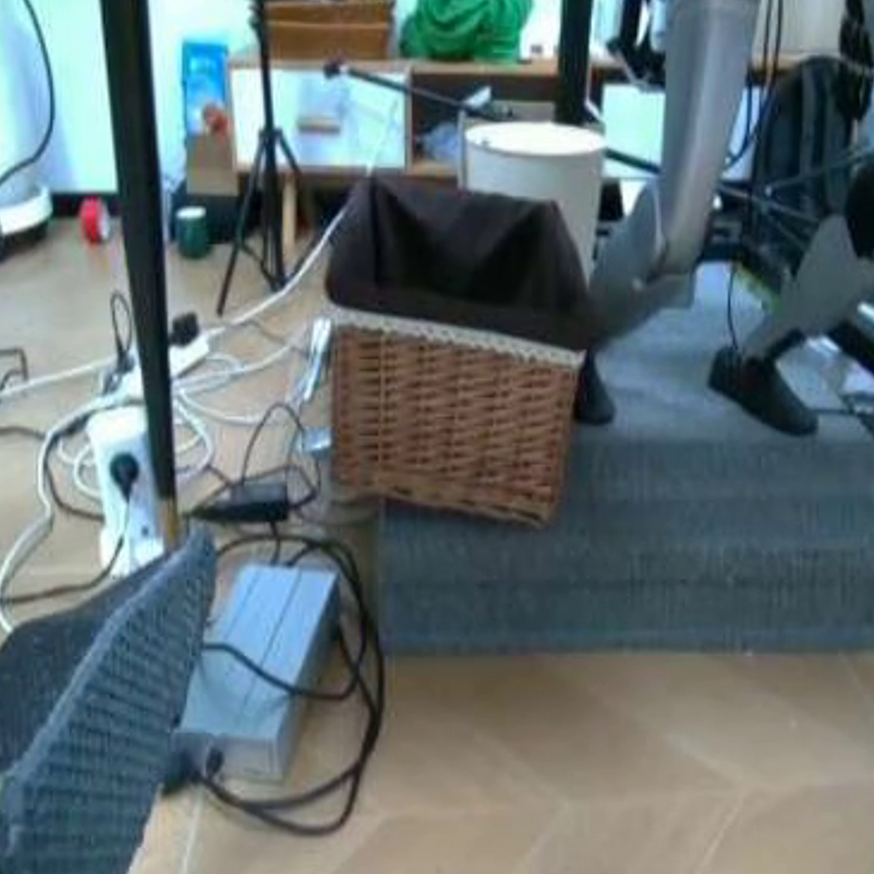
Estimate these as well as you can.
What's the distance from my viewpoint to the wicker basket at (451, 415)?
37.4 in.
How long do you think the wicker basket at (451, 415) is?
11.5 in.
